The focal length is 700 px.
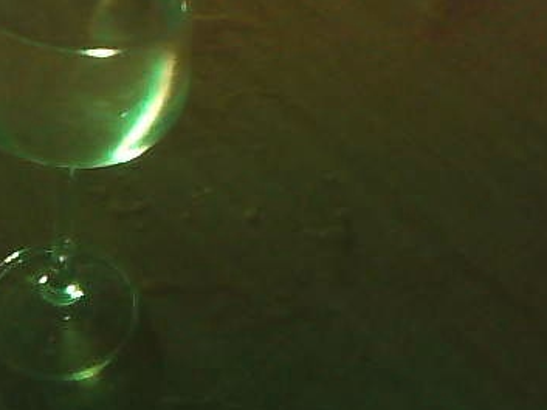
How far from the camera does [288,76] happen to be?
49.6 cm

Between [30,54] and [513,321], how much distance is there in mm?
301

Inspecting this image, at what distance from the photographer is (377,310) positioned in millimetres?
375

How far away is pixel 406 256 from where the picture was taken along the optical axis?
0.406 metres

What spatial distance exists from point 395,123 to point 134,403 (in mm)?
271

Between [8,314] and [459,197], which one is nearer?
[8,314]

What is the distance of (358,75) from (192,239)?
0.208 meters

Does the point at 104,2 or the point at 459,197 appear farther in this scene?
the point at 459,197

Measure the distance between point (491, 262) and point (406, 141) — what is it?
3.97 inches

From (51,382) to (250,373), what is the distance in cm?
9.0

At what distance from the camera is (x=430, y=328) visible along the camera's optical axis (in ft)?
1.231

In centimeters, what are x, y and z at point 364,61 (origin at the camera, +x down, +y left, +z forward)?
(-10.8, -6.8, 53.1)

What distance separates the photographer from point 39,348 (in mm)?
313

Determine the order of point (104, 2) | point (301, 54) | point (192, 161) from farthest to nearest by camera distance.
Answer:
point (301, 54) > point (192, 161) > point (104, 2)

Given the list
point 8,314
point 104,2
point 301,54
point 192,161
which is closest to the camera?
point 104,2

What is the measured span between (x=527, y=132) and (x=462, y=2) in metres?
0.168

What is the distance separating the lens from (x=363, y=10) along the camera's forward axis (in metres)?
0.581

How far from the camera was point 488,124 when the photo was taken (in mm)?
510

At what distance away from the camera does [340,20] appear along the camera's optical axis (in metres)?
0.562

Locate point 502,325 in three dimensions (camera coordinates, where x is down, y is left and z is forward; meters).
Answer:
(0.063, -0.120, 0.388)

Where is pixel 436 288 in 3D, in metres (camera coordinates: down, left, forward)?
(0.045, -0.087, 0.395)

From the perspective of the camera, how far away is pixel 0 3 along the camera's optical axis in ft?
0.579
